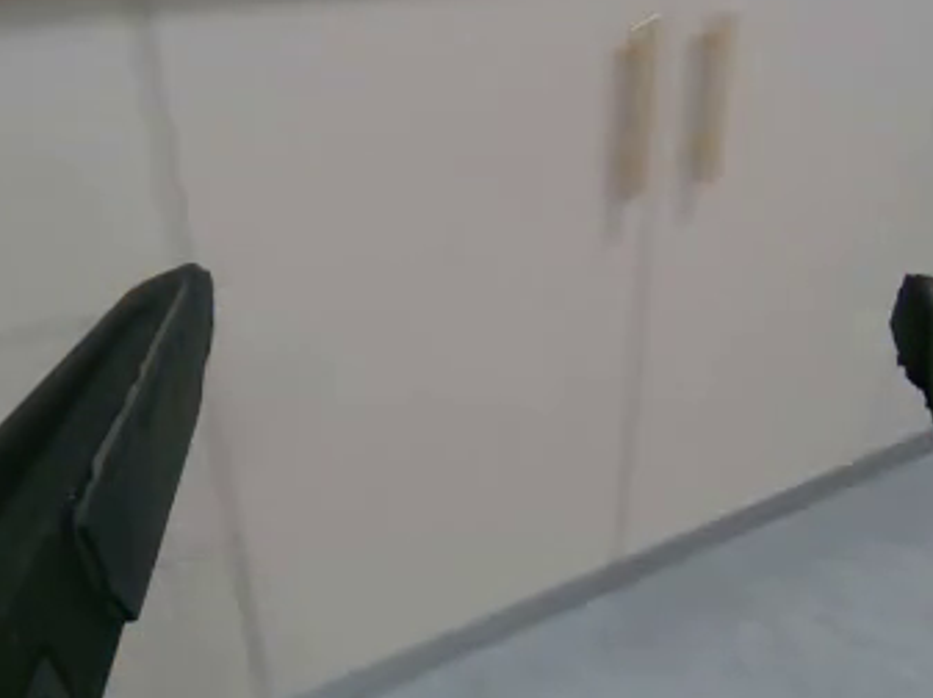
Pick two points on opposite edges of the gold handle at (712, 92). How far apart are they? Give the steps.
Real size: about 15.2 cm
Opposite edges: (704, 184), (719, 18)
Apparent size = sqrt((719 - 704)^2 + (184 - 18)^2) = 167 px
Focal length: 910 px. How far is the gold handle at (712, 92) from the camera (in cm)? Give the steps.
Distance = focal length * real size / apparent size = 910 * 15.2 / 167 = 82.8 cm
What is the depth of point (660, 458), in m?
1.04
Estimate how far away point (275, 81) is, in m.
0.61
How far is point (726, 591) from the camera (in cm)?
110.0
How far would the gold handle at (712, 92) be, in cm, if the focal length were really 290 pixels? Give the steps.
Distance = focal length * real size / apparent size = 290 * 15.2 / 167 = 26.4 cm
